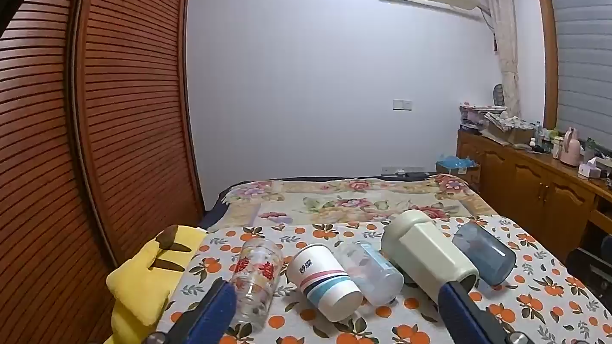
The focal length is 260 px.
If the paper cup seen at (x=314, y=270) were packed so it is in the same image column as the yellow plush, would that mean pushing it left?
Answer:
yes
Placing cropped thumbnails of the yellow plush and the paper cup side by side in their original left-to-right order, which would be at the right end, the yellow plush or the paper cup?
Answer:
the paper cup
